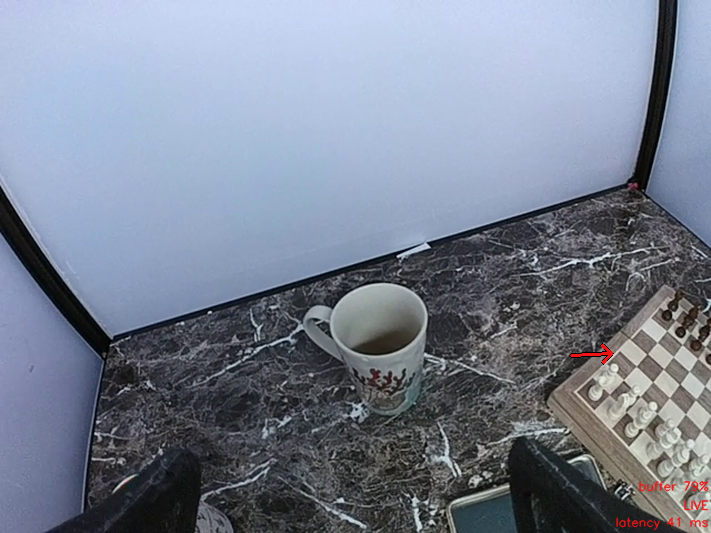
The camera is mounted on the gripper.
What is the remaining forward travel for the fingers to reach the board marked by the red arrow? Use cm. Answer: 24.9
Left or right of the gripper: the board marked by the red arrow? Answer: right
